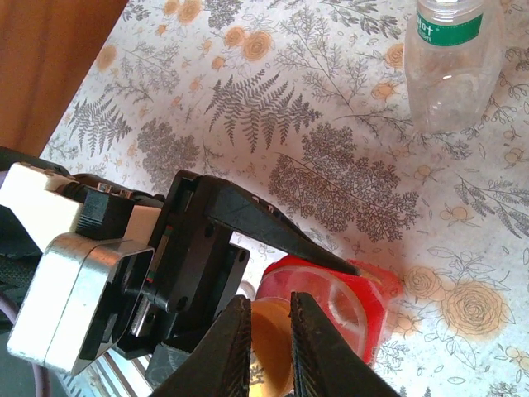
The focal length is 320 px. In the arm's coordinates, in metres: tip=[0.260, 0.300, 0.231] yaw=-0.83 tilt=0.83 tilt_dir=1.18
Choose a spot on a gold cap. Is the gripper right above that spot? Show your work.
Gold cap: pixel (270, 335)
Going straight down, the gripper lands at: (274, 309)
Error right in the picture ≈ 0.000 m
Error up in the picture ≈ -0.008 m
Picture right, in the arm's axes = (cos(yaw), sin(yaw)) = (cos(-0.83), sin(-0.83)) = (0.675, -0.738)
Picture up, in the arm's axes = (-sin(yaw), cos(yaw)) = (0.738, 0.675)
Move = error right * picture right + error up * picture up = 0.000 * (0.675, -0.738) + (-0.008) * (0.738, 0.675) = (-0.006, -0.005) m
New position = tip + move = (0.260, 0.300) + (-0.006, -0.005) = (0.254, 0.295) m
Length of the move = sqrt((-0.006)^2 + (-0.005)^2) = 0.008 m
Lined up (within 0.02 m)? 0.008 < 0.02, so yes
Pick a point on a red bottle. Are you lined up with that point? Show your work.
Red bottle: pixel (368, 302)
Going straight down, the gripper lands at: (274, 309)
Error right in the picture ≈ 0.020 m
Error up in the picture ≈ -0.001 m
Picture right, in the arm's axes = (cos(yaw), sin(yaw)) = (cos(-0.83), sin(-0.83)) = (0.675, -0.738)
Picture up, in the arm's axes = (-sin(yaw), cos(yaw)) = (0.738, 0.675)
Move = error right * picture right + error up * picture up = 0.020 * (0.675, -0.738) + (-0.001) * (0.738, 0.675) = (0.013, -0.015) m
New position = tip + move = (0.260, 0.300) + (0.013, -0.015) = (0.273, 0.285) m
Length of the move = sqrt(0.013^2 + (-0.015)^2) = 0.01985 m
Lined up (within 0.02 m)? 0.01985 < 0.02, so yes
